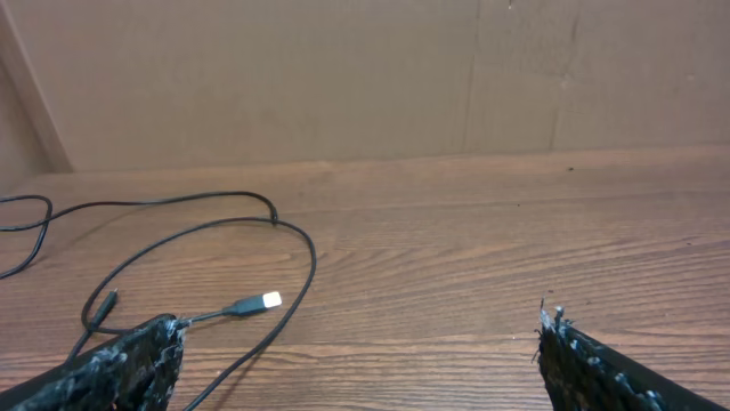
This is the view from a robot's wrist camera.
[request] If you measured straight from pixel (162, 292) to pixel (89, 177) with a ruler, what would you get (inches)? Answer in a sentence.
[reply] The distance is about 15 inches.
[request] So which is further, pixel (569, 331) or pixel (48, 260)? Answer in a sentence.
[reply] Pixel (48, 260) is farther.
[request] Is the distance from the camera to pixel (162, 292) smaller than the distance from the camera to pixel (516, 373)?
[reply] No.
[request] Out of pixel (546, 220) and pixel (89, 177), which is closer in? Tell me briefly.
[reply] Pixel (546, 220), I think.
